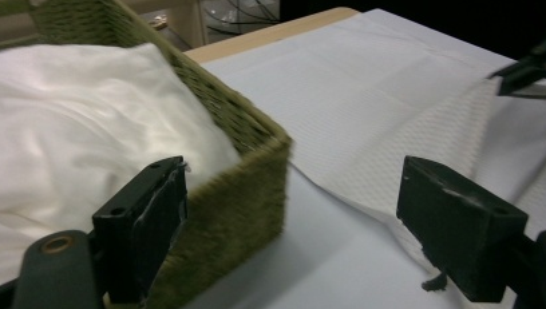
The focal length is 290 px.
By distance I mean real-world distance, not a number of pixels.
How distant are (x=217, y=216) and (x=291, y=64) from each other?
1.087 feet

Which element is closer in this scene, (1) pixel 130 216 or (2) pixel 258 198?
(1) pixel 130 216

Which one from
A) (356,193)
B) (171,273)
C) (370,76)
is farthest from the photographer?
(370,76)

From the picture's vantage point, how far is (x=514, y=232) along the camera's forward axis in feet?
0.208

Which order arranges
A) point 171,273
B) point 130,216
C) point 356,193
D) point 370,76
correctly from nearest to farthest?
point 130,216, point 171,273, point 356,193, point 370,76

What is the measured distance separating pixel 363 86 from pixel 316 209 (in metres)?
0.228

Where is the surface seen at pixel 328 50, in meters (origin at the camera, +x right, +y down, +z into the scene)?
(0.094, -0.177, 0.492)

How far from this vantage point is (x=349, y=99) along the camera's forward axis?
39.5 centimetres

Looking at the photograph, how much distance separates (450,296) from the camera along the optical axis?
0.726 feet

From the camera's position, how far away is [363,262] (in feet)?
0.779

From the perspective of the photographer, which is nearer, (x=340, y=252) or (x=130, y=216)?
(x=130, y=216)

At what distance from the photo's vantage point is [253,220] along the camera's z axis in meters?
0.208

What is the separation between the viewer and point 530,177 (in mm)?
308

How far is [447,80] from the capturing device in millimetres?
441

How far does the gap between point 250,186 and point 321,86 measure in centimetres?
27.2

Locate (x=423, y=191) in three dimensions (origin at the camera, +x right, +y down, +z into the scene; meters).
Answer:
(0.044, 0.011, 0.084)

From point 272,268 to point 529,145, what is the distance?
33.9 centimetres

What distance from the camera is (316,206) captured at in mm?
274

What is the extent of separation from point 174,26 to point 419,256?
2.116m

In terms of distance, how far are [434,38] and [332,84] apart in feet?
0.922

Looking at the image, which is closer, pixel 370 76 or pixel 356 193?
pixel 356 193

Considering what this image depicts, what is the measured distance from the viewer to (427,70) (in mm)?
460

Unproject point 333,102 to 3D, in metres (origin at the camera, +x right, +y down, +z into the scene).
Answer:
(0.081, -0.070, 0.388)
